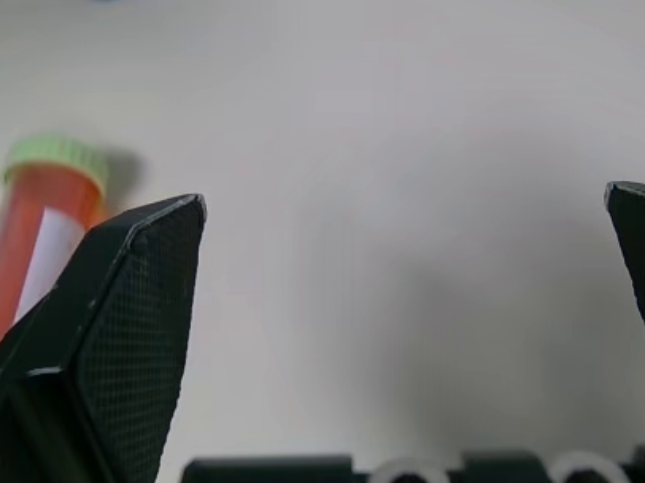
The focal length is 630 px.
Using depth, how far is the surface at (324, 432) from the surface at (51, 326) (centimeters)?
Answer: Around 12.7 centimeters
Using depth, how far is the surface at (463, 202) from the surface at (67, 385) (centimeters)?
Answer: Around 17.8 centimeters
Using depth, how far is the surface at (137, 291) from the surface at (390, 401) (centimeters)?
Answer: Around 12.3 centimeters
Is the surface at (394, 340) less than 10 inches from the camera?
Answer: Yes
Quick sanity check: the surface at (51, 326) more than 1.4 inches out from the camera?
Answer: Yes
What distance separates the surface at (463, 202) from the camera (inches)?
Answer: Around 8.7 inches
